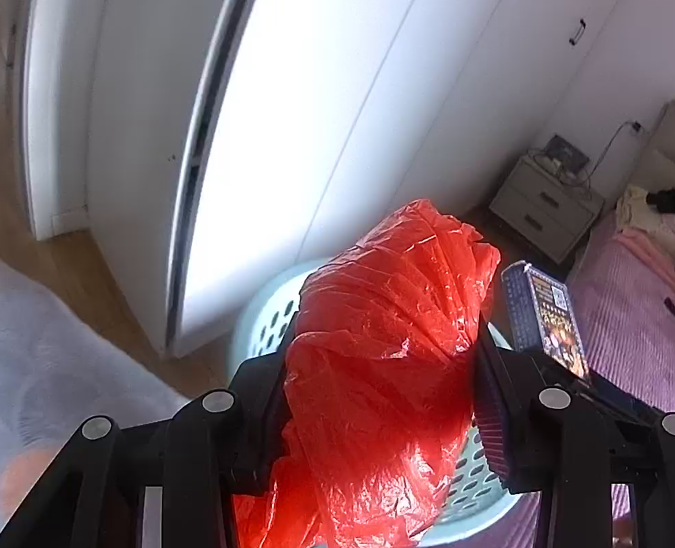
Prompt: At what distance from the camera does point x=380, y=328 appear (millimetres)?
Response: 95 mm

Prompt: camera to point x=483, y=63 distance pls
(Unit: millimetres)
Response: 1012 mm

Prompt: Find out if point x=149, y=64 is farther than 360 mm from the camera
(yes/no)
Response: yes

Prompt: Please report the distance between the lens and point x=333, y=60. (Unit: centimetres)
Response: 62.7 cm

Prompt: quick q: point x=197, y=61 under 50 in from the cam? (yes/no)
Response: yes

